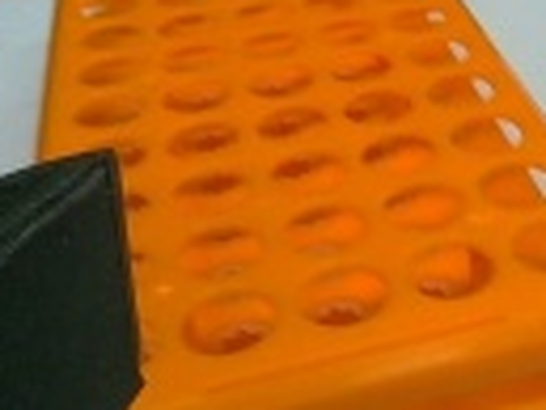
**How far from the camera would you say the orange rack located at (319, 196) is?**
approx. 0.216 metres

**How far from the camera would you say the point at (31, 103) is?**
approx. 0.369 metres

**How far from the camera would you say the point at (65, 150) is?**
approx. 0.248 metres

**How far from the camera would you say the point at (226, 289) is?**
approx. 0.195 metres

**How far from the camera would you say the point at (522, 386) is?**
approx. 0.184 metres

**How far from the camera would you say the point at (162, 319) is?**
approx. 0.191 metres

